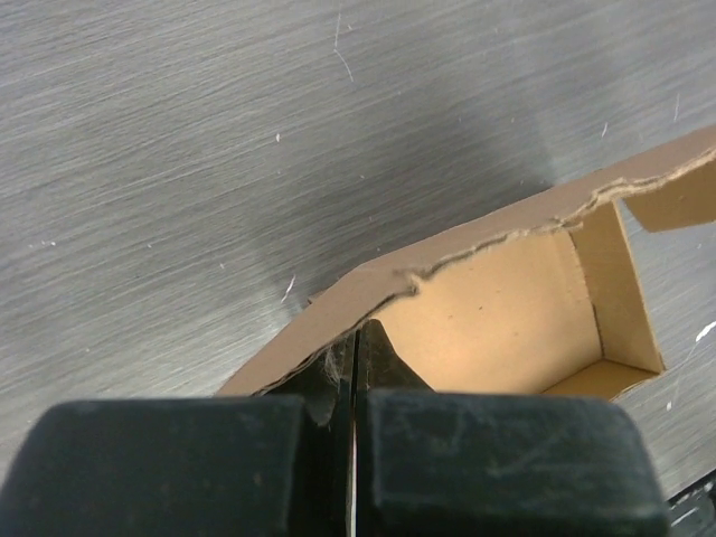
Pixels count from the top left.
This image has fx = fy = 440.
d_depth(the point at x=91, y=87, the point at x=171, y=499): 0.29 metres
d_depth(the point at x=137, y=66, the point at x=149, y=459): 0.29 metres
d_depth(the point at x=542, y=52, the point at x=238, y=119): 0.06 metres
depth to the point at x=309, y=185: 0.36 metres
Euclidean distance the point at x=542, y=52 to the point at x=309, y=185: 0.26 metres
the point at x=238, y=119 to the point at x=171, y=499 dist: 0.35 metres
